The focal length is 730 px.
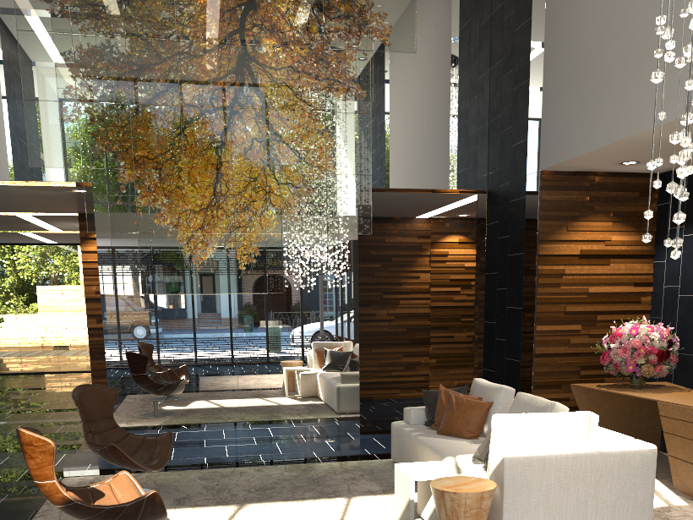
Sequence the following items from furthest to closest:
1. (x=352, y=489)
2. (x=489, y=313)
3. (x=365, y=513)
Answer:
(x=489, y=313) > (x=352, y=489) > (x=365, y=513)

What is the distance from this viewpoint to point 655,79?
9.71 feet

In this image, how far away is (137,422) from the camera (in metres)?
7.93

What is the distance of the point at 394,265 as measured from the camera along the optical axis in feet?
38.1

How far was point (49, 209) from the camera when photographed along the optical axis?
33.7 feet

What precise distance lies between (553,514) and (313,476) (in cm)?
270

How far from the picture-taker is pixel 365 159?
762cm

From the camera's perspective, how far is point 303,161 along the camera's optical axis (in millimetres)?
7503

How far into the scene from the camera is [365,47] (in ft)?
25.2

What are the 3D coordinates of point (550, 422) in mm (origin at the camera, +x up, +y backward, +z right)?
(-1004, -4500, 1295)

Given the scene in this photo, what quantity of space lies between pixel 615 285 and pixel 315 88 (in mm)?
3557

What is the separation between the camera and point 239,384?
8172 millimetres

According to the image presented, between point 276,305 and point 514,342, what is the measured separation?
8.70 feet

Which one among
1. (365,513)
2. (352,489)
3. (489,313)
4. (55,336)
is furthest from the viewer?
(55,336)

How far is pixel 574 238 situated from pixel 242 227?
3.28m

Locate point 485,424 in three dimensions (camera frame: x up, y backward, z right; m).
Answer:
(-1.37, -6.03, 1.18)

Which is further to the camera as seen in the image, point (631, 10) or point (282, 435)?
point (282, 435)

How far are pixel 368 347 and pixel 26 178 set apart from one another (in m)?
5.49

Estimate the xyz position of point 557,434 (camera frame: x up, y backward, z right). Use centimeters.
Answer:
(-108, -450, 134)

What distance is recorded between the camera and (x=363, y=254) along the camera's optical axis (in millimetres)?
11520

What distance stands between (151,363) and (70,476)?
174 cm

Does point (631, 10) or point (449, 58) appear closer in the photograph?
point (631, 10)

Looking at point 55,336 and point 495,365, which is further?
point 55,336
